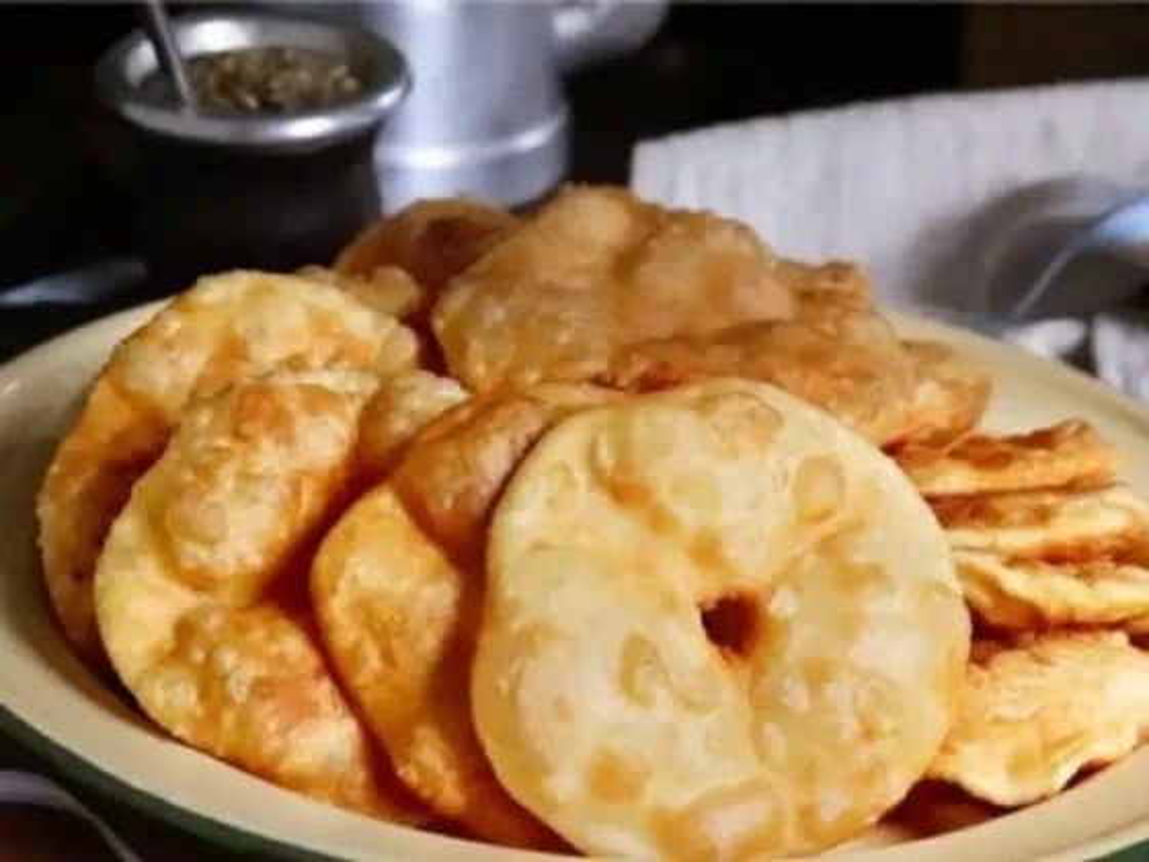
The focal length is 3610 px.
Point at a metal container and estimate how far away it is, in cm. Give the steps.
Position in the image: (251, 157)
Endpoints: (136, 193), (407, 87)
Size in pixels = √((407 - 136)² + (193 - 87)²) = 291 px
True size ≈ 8.1 cm
Depth = focal length × true size / size in pixels = 3610 × 8.1 / 291 = 100.5 cm
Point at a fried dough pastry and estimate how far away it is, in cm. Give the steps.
Position in the image: (431, 602)
Endpoints: (419, 795), (448, 413)
Size in pixels = √((448 - 419)² + (795 - 413)²) = 383 px
True size ≈ 7.4 cm
Depth = focal length × true size / size in pixels = 3610 × 7.4 / 383 = 69.7 cm
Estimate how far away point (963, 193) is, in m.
1.110
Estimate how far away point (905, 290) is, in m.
1.108
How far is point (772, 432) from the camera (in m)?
0.705
